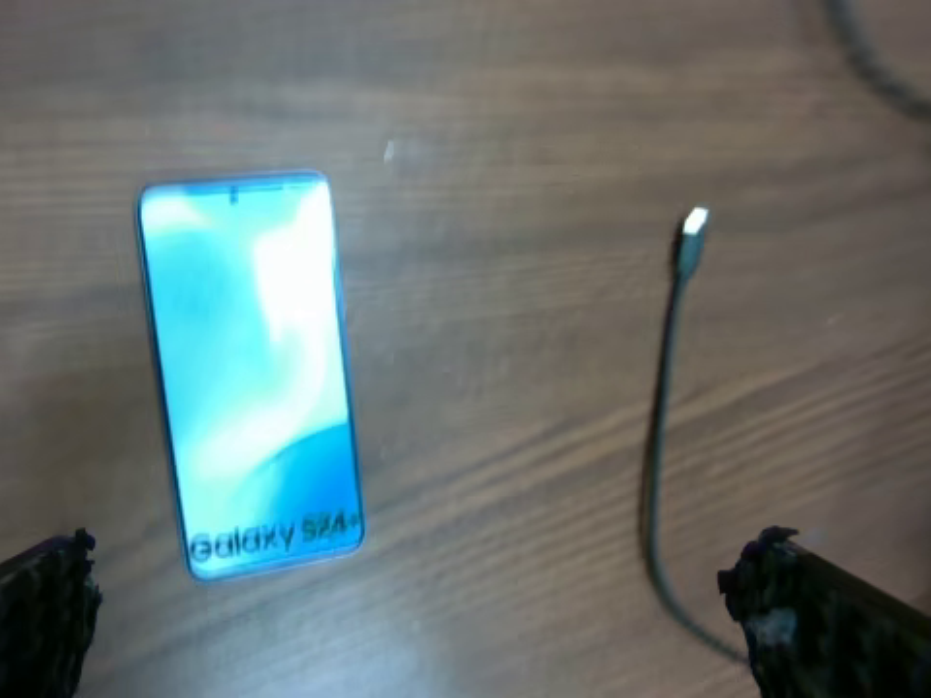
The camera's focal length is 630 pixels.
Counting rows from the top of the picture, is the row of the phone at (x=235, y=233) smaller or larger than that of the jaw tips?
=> smaller
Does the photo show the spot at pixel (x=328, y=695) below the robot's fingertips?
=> yes
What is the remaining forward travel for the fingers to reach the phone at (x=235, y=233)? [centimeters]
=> 17.3 centimetres
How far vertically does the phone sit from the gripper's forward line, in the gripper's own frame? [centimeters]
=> up: 0.4 centimetres
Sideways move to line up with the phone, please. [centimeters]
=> left: 6.3 centimetres
